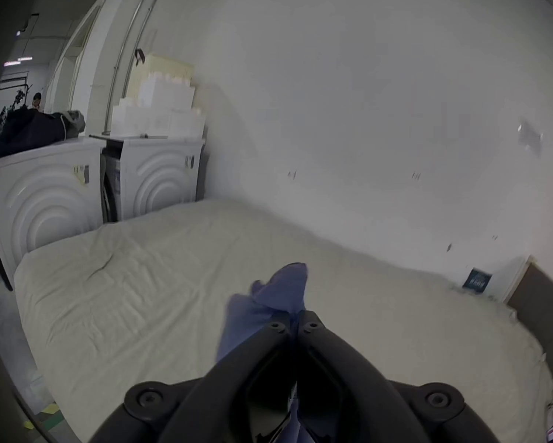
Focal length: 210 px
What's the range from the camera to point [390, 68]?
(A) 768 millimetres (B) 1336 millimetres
A
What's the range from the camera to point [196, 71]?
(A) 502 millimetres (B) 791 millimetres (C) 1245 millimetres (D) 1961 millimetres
C
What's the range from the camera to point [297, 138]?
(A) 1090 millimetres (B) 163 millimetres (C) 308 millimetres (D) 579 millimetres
A
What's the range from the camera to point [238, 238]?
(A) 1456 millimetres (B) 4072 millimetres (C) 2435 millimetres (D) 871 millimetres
D
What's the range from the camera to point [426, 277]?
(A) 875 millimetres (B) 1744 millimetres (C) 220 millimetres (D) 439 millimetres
A
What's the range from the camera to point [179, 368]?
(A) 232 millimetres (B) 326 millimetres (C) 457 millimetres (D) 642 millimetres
B
